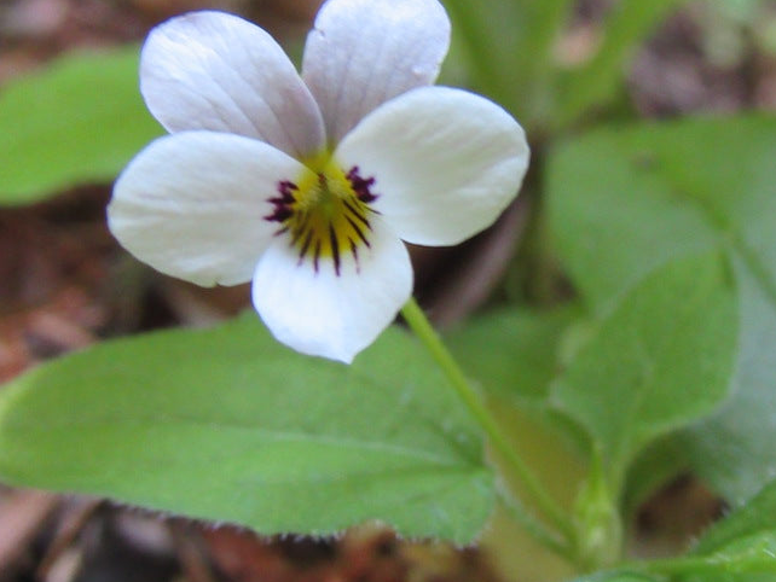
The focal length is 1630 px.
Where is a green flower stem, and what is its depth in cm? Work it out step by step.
Position in the image: (487, 425)
Opposite edges: (405, 304), (572, 548)
Size in the image = √((572 - 405)² + (548 - 304)²) = 296 px
Actual size ≈ 1.4 cm
Depth = focal length · actual size / size in the image = 1630 · 1.4 / 296 = 7.7 cm
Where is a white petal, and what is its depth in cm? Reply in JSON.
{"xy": [200, 204], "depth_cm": 6.7}
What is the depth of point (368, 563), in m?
0.09
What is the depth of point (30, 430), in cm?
7.8
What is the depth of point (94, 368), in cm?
8.0
